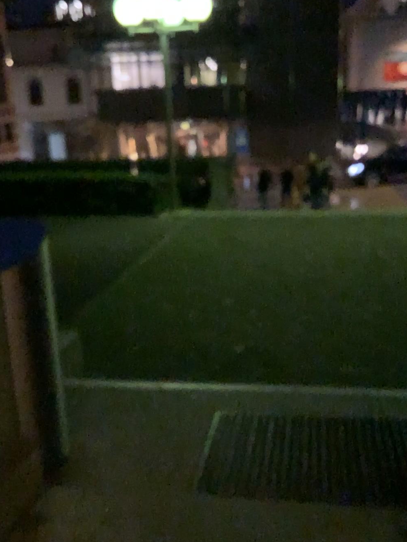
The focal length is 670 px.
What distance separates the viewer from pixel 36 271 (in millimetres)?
2613

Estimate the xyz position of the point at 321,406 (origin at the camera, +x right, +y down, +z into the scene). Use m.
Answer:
(0.60, 0.69, 3.34)

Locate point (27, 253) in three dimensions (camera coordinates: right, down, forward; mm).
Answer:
(-666, -66, 2533)

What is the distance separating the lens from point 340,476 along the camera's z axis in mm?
2630

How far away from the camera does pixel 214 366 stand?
16.0 feet

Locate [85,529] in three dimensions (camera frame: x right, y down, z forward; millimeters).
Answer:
(-422, 925, 2367)

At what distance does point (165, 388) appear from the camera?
376 cm

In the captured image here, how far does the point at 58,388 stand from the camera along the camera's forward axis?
2.91 m

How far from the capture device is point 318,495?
8.26 feet

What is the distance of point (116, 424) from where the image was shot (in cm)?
324

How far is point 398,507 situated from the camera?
2452 mm

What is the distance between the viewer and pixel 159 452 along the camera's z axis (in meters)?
2.94
